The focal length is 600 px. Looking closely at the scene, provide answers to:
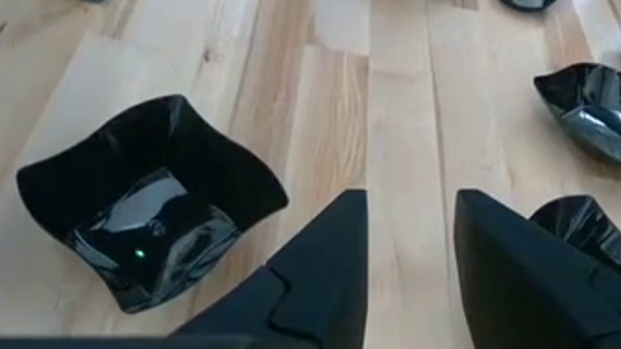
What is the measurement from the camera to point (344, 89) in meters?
0.367

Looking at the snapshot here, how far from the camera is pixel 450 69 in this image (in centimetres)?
39.6

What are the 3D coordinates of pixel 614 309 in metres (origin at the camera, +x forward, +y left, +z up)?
(0.063, -0.032, -0.014)

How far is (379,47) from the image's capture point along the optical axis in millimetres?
398

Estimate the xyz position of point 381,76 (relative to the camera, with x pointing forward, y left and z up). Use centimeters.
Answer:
(37.9, -4.6, 6.3)

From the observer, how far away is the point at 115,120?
0.279 m

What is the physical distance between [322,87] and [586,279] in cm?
30.3

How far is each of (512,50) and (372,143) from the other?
15.3 cm

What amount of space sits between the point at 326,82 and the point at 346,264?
29.9 cm

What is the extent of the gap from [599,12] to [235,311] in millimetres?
501

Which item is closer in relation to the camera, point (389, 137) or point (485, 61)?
point (389, 137)

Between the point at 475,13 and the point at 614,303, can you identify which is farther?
the point at 475,13

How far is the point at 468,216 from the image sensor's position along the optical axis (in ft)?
0.311

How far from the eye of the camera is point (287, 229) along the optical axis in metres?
0.300

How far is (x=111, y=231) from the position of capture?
28.0cm

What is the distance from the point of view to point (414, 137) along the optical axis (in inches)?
13.85

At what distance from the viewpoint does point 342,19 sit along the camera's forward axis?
410 millimetres

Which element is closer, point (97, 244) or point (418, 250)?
point (97, 244)

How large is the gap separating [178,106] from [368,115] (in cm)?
11.8

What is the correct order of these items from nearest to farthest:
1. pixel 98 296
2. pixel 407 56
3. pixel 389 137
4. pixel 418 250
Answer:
pixel 98 296
pixel 418 250
pixel 389 137
pixel 407 56

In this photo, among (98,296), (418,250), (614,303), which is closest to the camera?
(614,303)

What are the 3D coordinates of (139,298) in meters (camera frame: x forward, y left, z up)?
(0.252, 0.068, -0.049)
